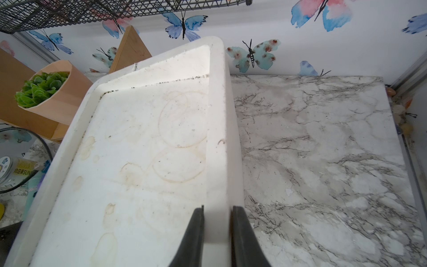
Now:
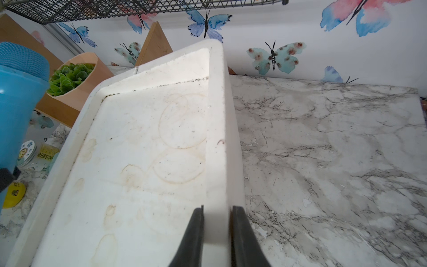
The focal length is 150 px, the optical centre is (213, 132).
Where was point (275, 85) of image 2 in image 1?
[256, 82]
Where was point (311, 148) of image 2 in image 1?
[291, 140]
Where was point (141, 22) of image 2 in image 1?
[117, 26]
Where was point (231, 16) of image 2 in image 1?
[206, 17]
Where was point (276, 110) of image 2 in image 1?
[257, 106]
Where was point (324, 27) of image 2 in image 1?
[294, 24]
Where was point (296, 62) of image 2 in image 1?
[273, 58]
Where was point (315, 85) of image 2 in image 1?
[292, 80]
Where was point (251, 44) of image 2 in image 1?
[229, 43]
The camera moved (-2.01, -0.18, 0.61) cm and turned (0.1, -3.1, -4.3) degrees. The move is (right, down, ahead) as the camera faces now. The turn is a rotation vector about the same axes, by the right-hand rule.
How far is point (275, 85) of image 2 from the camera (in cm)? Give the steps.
Match in image 1: (256, 82)
Lens distortion: small
Corrected for the turn = (256, 82) rotated by (-0.1, 3.1, 4.3) degrees = (269, 85)
Shift in x = 269 - 275 = -6 px, too small to triangulate
Estimated depth ≈ 44.3 cm
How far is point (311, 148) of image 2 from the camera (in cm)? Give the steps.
Match in image 1: (291, 140)
Lens distortion: small
Corrected for the turn = (291, 140) rotated by (-0.1, 3.1, 4.3) degrees = (301, 147)
Shift in x = 301 - 311 = -10 px
Pixels from centre = 301 - 213 = 88 px
Depth = (focal length * move right - pixels from centre * move ahead) / shift = (150 * (-2.01) - 88 * 0.61) / (-10) = (-301.5 - 53.68) / (-10) = -355.18 / (-10) = 35.5 cm
